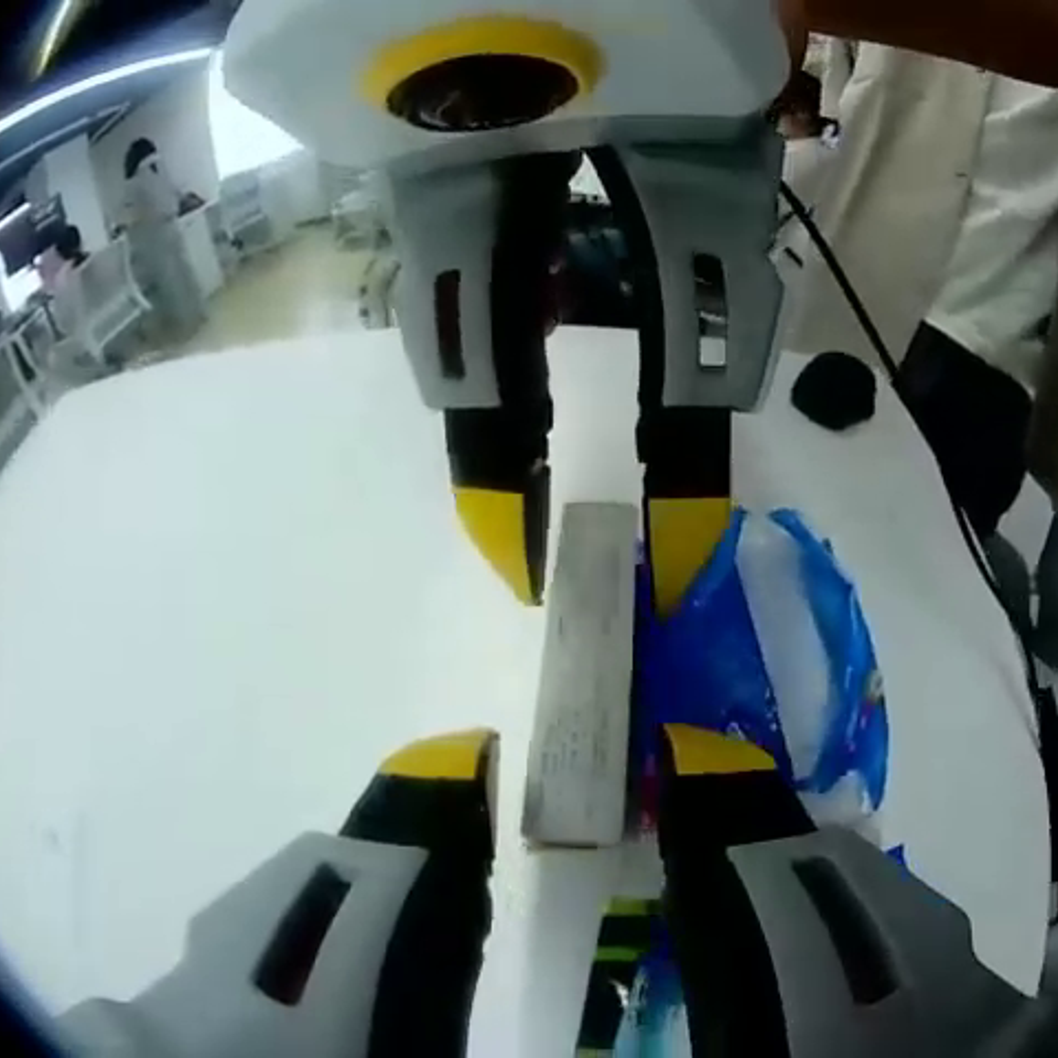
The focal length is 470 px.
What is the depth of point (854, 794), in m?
0.13
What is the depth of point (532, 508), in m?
0.12
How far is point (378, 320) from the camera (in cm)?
188.5
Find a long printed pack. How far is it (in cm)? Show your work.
Location: (585, 673)
Endpoints: (540, 671), (630, 678)
Span in pixels = √((630 - 540)² + (678 - 671)²) = 90 px
Real span ≈ 2.3 cm
Distance from the camera = focal length × real span / span in pixels = 470 × 2.3 / 90 = 12.0 cm
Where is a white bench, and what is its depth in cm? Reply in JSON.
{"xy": [188, 640], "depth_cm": 18.2}
